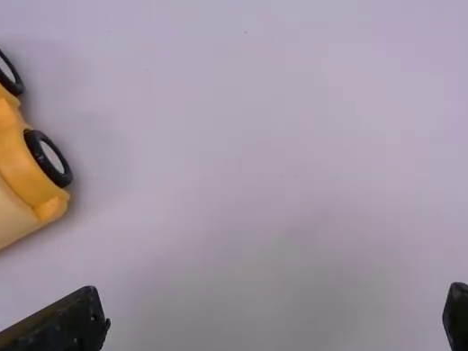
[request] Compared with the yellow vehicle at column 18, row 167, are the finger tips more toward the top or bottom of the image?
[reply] bottom
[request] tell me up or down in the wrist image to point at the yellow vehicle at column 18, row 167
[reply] up
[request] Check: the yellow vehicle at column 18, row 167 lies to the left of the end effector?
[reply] yes
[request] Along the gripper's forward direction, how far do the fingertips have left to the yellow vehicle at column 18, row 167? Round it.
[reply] roughly 0.05 metres
